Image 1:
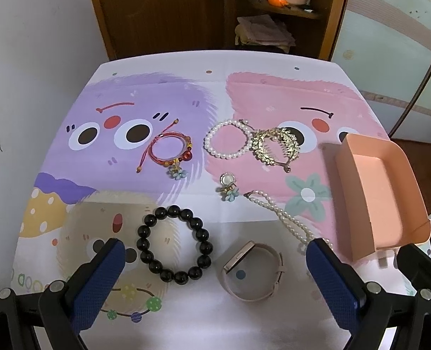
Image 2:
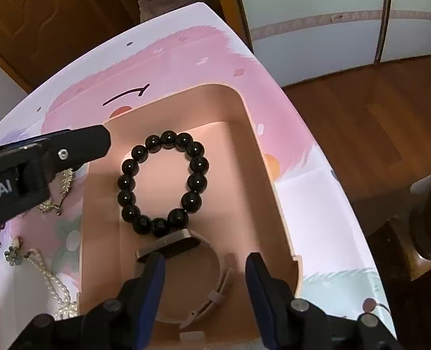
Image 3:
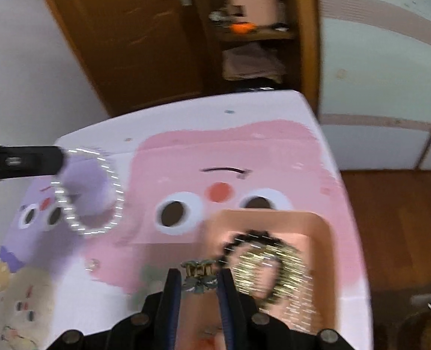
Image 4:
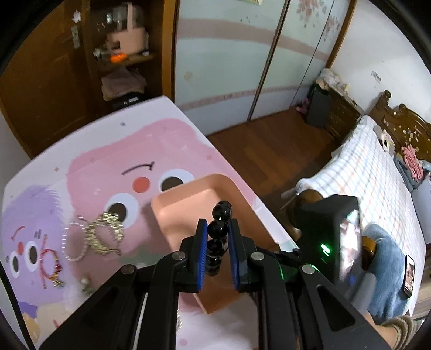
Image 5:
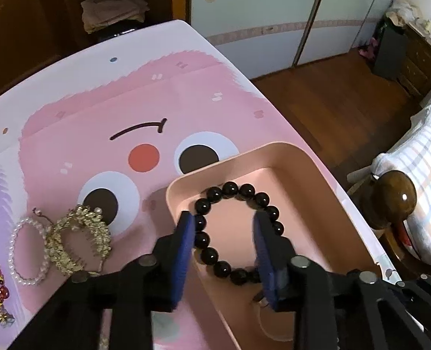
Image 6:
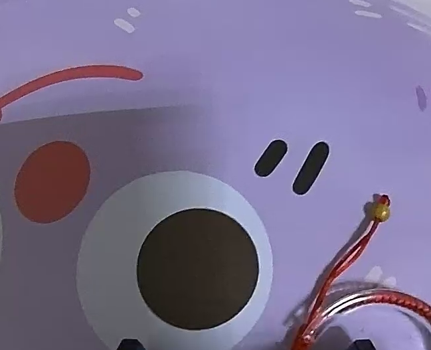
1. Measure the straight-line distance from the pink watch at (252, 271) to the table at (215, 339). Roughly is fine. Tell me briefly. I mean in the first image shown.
0.09 m or so.
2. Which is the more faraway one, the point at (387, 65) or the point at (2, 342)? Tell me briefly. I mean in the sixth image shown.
the point at (387, 65)
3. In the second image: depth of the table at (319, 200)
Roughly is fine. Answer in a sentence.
That's 0.16 m.
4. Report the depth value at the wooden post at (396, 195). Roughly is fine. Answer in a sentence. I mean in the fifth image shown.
The wooden post at (396, 195) sits about 0.35 m away.
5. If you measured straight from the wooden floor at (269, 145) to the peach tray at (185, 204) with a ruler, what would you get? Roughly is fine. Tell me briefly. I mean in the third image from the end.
Best guess: 1.28 m.
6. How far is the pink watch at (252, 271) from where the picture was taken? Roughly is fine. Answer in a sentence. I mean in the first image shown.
I'd estimate 0.22 m.
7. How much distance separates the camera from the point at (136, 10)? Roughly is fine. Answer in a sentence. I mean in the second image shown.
The camera is 1.09 m from the point at (136, 10).
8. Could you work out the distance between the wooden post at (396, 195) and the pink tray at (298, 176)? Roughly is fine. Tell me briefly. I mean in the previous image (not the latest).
Best guess: 0.31 m.
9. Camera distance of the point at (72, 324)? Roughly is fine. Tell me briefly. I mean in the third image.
0.20 m or so.
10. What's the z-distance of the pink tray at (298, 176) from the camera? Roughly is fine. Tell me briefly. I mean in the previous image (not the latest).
0.21 m, roughly.
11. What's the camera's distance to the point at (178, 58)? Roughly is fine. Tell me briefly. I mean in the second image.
Somewhere near 0.30 m.
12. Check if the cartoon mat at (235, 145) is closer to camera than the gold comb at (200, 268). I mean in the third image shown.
no
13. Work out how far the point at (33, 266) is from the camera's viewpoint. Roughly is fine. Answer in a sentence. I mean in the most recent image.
The depth is 0.14 m.
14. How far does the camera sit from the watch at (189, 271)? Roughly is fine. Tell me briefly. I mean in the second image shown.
Looks like 0.16 m.
